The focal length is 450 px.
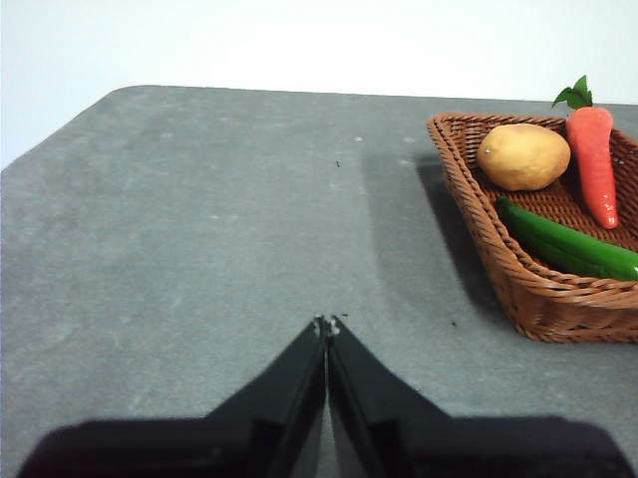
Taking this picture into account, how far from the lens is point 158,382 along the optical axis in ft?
0.810

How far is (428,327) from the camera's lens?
0.294 meters

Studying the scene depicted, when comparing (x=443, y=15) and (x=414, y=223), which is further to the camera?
(x=443, y=15)

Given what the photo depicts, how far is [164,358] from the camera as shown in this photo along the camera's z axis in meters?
0.262

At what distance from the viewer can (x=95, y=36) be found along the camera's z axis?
669mm

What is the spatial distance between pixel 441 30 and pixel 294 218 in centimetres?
45.9

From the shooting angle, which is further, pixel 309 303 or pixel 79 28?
pixel 79 28

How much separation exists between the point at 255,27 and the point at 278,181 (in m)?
0.339

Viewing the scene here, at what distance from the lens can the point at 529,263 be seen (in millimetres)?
254

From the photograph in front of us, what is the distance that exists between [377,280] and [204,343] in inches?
5.07

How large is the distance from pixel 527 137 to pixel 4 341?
1.359 ft

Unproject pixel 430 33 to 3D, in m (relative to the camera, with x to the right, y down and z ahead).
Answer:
(0.156, -0.311, 0.685)

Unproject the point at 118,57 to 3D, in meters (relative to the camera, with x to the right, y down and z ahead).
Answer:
(-0.314, -0.275, 0.685)

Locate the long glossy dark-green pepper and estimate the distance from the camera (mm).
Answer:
(568, 244), 318 mm

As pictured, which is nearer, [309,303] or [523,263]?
[523,263]

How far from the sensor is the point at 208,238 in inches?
14.26

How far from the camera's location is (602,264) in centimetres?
30.0

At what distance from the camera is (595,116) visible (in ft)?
1.396
